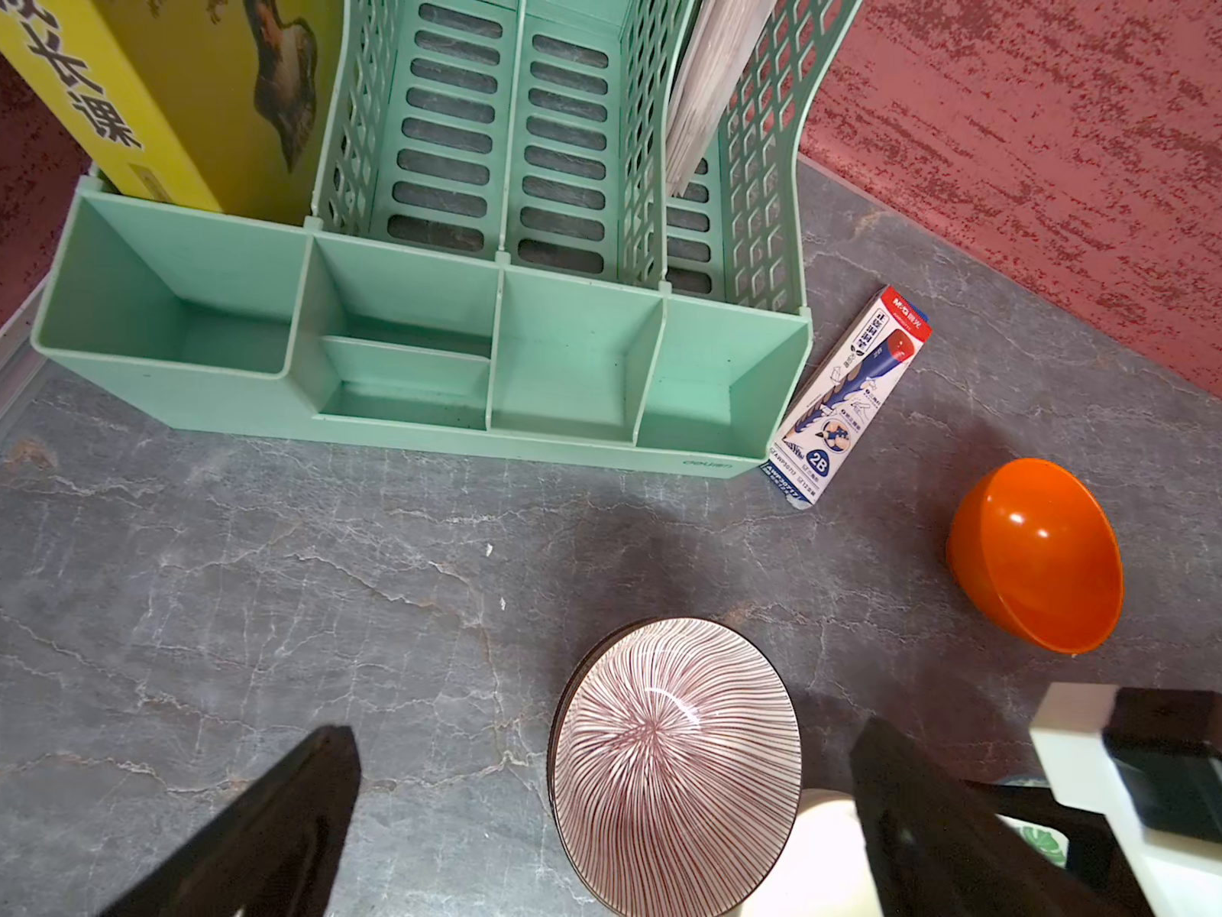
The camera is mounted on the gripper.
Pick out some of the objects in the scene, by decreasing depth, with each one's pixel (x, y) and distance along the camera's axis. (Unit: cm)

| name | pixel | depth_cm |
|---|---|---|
| orange bowl | [1031, 547] | 36.0 |
| brown striped bowl | [674, 763] | 25.9 |
| green plastic desk organizer | [94, 289] | 20.7 |

